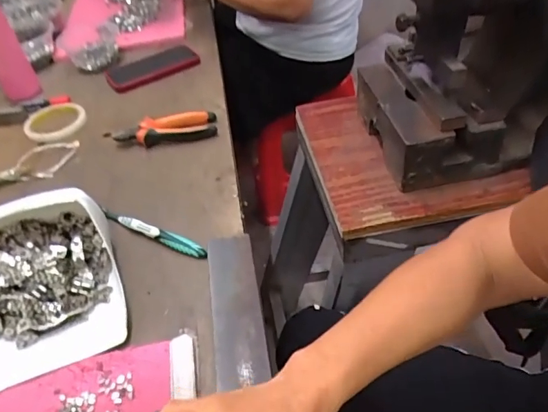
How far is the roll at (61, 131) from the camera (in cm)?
75.3
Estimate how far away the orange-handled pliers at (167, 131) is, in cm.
68.8
